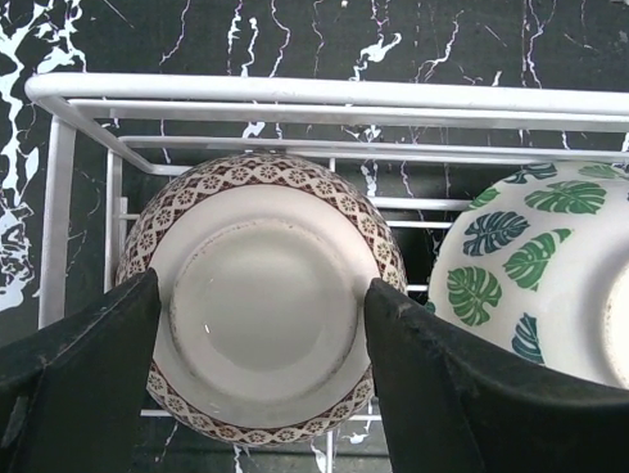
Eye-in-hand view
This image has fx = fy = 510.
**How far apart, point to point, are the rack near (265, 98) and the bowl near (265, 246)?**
about 0.042 m

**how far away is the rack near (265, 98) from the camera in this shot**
about 0.111 m

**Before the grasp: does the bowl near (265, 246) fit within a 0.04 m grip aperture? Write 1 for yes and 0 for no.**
0

